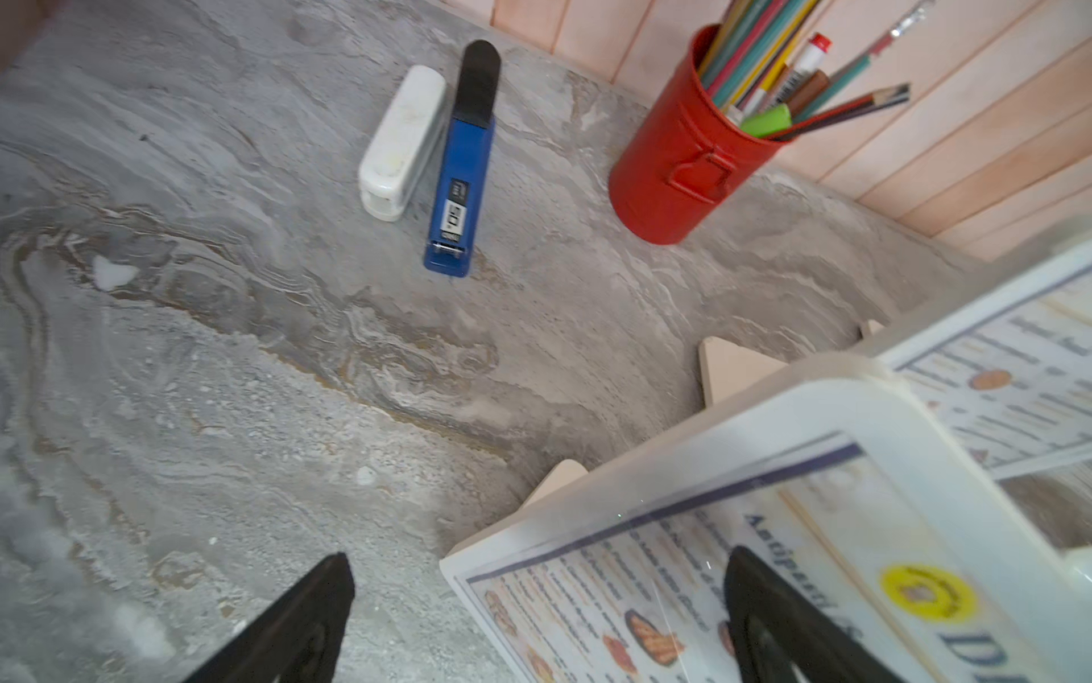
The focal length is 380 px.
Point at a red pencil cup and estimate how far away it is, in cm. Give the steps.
Pixel: (691, 157)
Opposite edges: (653, 106), (732, 192)
Size in the image = √((732 - 653)² + (192 - 106)²) = 117 px
True size ≈ 8.0 cm
Depth = focal length × true size / size in the image = 380 × 8.0 / 117 = 26.0 cm
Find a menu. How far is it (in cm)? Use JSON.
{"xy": [608, 608], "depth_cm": 13.7}
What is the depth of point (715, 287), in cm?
34.8
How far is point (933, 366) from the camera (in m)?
0.177
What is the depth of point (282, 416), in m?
0.223
